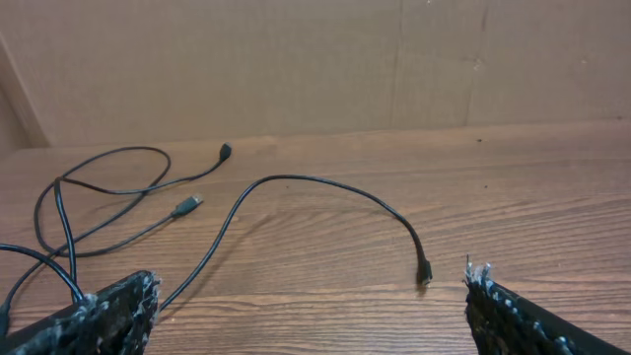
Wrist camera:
[request] Give the pixel coordinates of a cardboard wall.
[reply] 315,59
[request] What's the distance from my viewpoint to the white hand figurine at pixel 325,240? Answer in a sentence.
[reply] This image doesn't seem to have a white hand figurine in it.
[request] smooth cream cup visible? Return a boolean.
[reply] false
